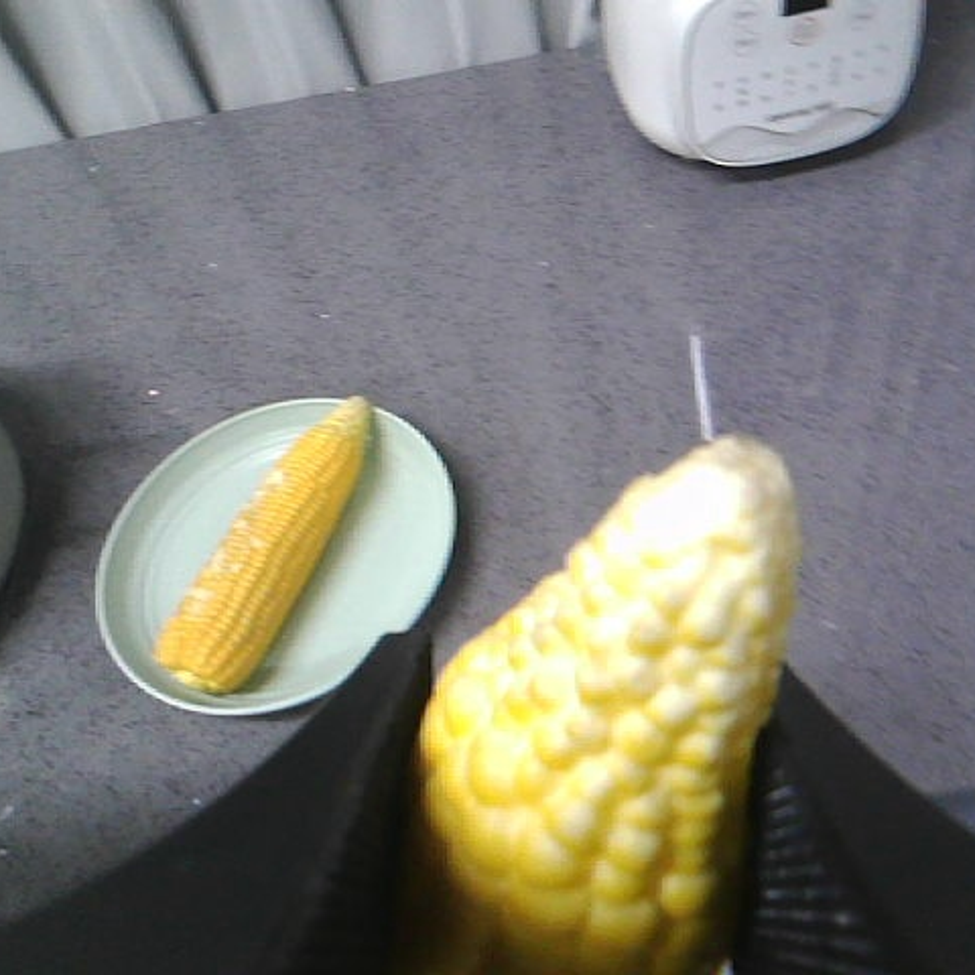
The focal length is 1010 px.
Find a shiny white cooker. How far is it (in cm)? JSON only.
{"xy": [768, 70], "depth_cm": 64.1}
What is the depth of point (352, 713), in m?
0.095
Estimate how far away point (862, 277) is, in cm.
62.6
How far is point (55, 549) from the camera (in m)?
0.587
